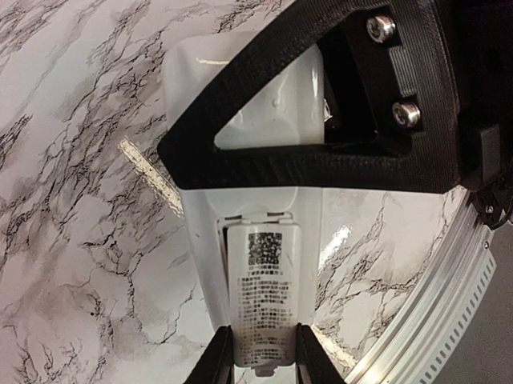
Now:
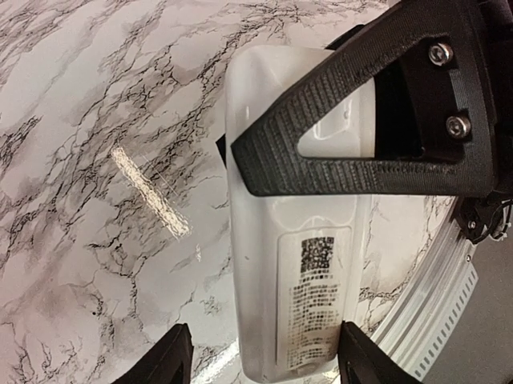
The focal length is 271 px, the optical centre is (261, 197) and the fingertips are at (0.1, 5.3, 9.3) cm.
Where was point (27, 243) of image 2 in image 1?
[23, 245]
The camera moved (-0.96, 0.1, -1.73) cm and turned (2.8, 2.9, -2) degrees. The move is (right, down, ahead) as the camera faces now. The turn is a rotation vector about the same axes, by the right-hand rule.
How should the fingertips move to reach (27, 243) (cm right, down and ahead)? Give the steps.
In image 1: (23, 245)
Lens distortion: too large to triangulate
Estimated depth ≈ 17.2 cm
Right of the camera ≈ -20.3 cm
Down from the camera ≈ 4.0 cm
From the fingertips = (right, down, depth) - fingertips = (-20.3, 4.0, 17.2) - (0.1, 5.3, 9.3) = (-20.4, -1.3, 7.9) cm
If I closed now, would that point be between the fingertips? no
